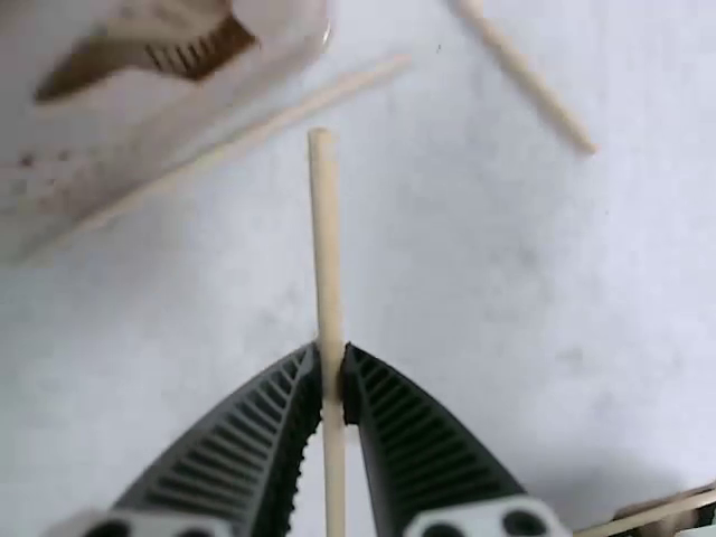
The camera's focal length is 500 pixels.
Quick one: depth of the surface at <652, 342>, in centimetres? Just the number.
23.3
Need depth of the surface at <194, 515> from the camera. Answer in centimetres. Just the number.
7.8
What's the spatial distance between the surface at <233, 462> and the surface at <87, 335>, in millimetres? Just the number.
169
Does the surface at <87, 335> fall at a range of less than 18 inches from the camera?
Yes
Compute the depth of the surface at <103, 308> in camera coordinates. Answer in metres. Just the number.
0.222
